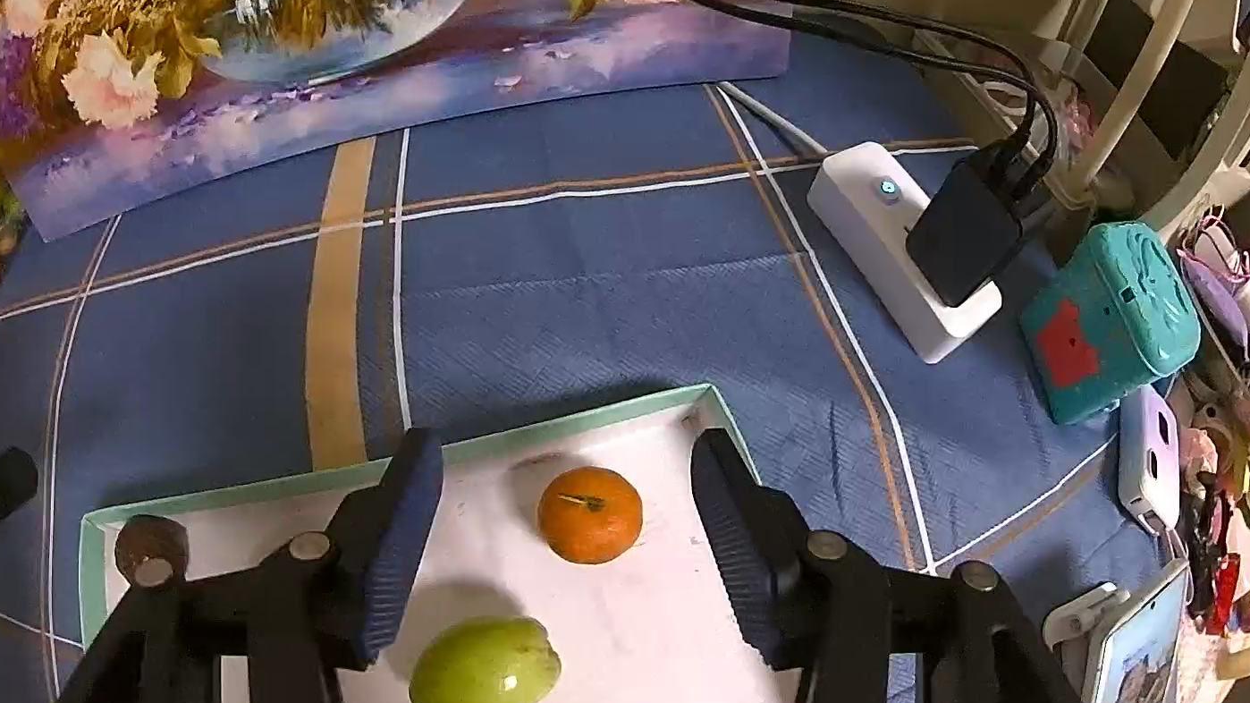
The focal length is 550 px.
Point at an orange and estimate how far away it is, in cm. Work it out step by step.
Pixel: (587, 514)
Edges: (537, 515), (642, 515)
Apparent size = 642 − 537 = 105 px
Physical size ≈ 3.5 cm
Distance = focal length × physical size / apparent size = 550 × 3.5 / 105 = 18.3 cm
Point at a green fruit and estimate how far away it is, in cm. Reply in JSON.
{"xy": [487, 668], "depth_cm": 13.8}
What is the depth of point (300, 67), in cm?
27.1
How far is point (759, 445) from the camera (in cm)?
20.2
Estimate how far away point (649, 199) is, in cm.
27.4
